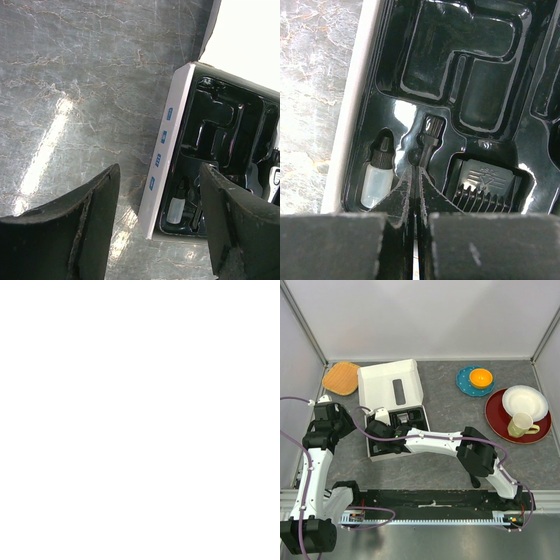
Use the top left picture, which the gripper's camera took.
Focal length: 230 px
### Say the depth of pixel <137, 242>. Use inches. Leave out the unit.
12.7

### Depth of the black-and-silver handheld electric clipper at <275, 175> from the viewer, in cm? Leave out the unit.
29.9

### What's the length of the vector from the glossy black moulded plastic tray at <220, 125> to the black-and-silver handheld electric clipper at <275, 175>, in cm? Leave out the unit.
10.3

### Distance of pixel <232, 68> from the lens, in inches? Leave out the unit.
9.9

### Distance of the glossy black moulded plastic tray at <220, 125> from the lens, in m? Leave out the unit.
0.308

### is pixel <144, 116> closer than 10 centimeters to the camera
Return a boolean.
false

